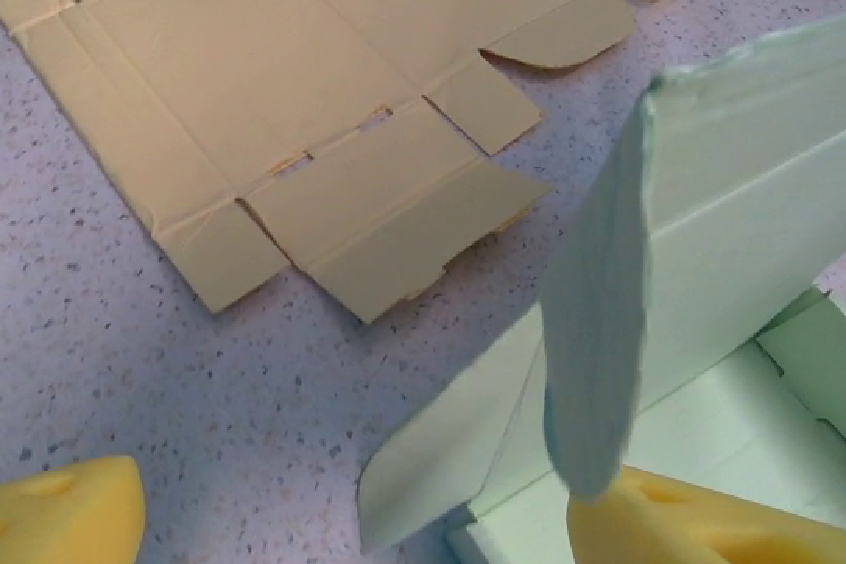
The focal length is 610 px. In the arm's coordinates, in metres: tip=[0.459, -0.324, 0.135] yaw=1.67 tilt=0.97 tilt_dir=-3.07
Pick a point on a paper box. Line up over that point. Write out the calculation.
Paper box: at (265, 64)
Going straight down, the gripper lands at: (342, 549)
Gap right in the image ≈ -0.040 m
Gap up in the image ≈ 0.209 m
Image right, in the arm's axes = (cos(yaw), sin(yaw)) = (cos(1.67), sin(1.67)) = (-0.099, 0.995)
Image up, in the arm's axes = (-sin(yaw), cos(yaw)) = (-0.995, -0.099)
Move = gap right · image right + gap up · image up = -0.040 · (-0.099, 0.995) + 0.209 · (-0.995, -0.099) = (-0.204, -0.060) m
Target = tip + move = (0.459, -0.324) + (-0.204, -0.060) = (0.255, -0.384) m
Length of the move = √((-0.204)² + (-0.060)²) = 0.213 m
Lined up before moving (within 0.02 m)? 0.213 ≥ 0.02, so no
